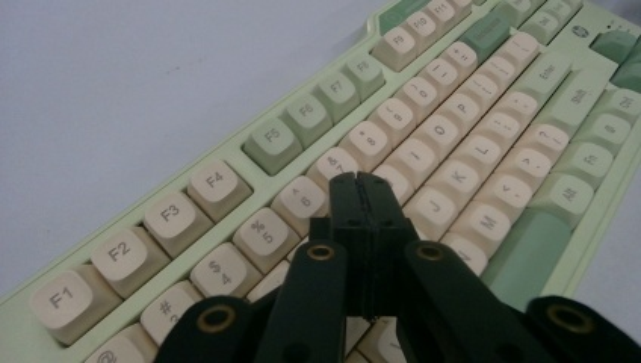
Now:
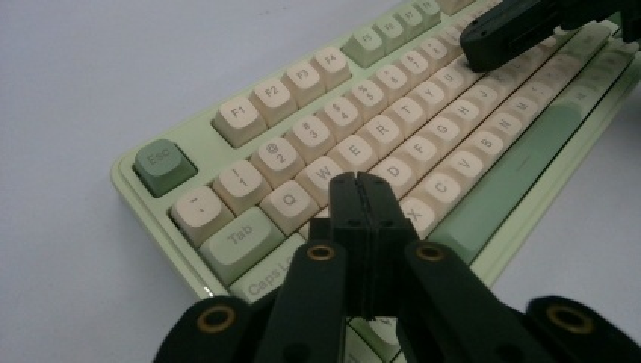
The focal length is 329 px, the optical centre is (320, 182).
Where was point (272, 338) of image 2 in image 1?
on the gripper
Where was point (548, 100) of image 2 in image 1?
[524, 205]
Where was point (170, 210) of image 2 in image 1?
out of view
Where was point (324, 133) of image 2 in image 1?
hidden
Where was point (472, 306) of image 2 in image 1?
on the gripper
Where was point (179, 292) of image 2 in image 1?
out of view
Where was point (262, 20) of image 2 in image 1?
[169, 81]
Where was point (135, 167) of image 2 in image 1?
out of view
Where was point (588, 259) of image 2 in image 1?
out of view
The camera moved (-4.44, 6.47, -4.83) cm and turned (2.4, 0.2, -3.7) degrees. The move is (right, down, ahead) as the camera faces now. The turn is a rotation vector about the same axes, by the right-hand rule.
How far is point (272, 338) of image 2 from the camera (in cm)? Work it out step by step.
Match in image 1: it moves with the camera, so can't triangulate
Estimated depth ~ 5.0 cm
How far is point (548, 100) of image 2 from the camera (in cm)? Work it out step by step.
Match in image 1: (524, 205)
Lens distortion: small
Without the rotation = (524, 205) rotated by (-2.4, -0.2, 3.7) degrees = (521, 232)
Shift in y = 232 - 100 = 132 px
Pixels from centre = 232 - 182 = 50 px
Depth = (focal length * move down - pixels from centre * move ahead) / shift = (329 * 6.47 - 50 * (-4.83)) / 132 = (2128.63 - (-241.5)) / 132 = 2370.13 / 132 = 18.0 cm
